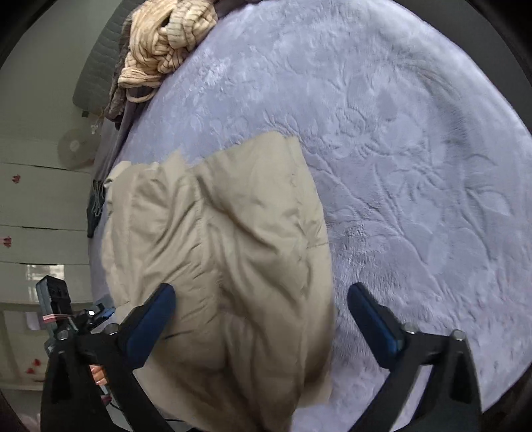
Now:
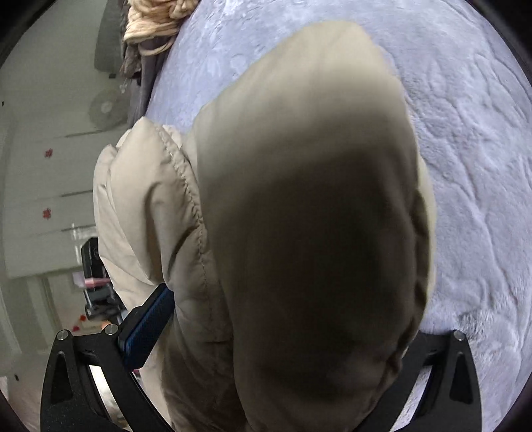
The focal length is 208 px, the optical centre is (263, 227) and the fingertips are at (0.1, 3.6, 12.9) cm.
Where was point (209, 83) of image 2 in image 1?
[192, 135]
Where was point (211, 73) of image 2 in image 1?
[193, 128]
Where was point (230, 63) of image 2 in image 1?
[209, 123]
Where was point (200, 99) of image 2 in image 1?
[183, 147]
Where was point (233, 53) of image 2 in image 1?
[212, 116]
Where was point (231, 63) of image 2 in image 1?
[210, 123]
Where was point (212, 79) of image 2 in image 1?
[194, 133]
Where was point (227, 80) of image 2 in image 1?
[207, 135]
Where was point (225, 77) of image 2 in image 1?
[205, 132]
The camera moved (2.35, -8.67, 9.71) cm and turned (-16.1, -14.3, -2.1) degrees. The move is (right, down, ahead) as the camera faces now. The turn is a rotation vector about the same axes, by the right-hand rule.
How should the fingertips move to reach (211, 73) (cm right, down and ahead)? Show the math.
Match in image 1: (193, 128)
Lens distortion: significant, but it mostly cancels in the depth
Without the rotation = (193, 128) rotated by (16.1, 14.3, 2.1) degrees = (245, 49)
Disparity in x = 245 - 211 = 34 px
Pixels from centre = 245 - 263 = -18 px
Depth = (focal length * move right - pixels from centre * move ahead) / disparity = (208 * 2.35 - (-18) * 9.71) / 34 = (488.8 - (-174.78)) / 34 = 663.58 / 34 = 19.5 cm
Right of the camera: about -6.3 cm
Down from the camera: about -18.9 cm
Offset = (right, down, depth) - fingertips = (-6.3, -18.9, 19.5) - (0.1, 3.6, 12.9) = (-6.4, -22.5, 6.6) cm
Between the fingers? no
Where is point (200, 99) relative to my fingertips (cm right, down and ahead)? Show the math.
Match in image 1: (183, 147)
Lens distortion: significant, but it mostly cancels in the depth
Without the rotation = (183, 147) rotated by (16.1, 14.3, 2.1) degrees = (235, 75)
Disparity in x = 235 - 200 = 35 px
Pixels from centre = 235 - 263 = -28 px
Depth = (focal length * move right - pixels from centre * move ahead) / disparity = (208 * 2.35 - (-28) * 9.71) / 35 = (488.8 - (-271.88)) / 35 = 760.68 / 35 = 21.7 cm
Right of the camera: about -7.9 cm
Down from the camera: about -16.4 cm
Offset = (right, down, depth) - fingertips = (-7.9, -16.4, 21.7) - (0.1, 3.6, 12.9) = (-8.0, -20.0, 8.8) cm
Between the fingers? no
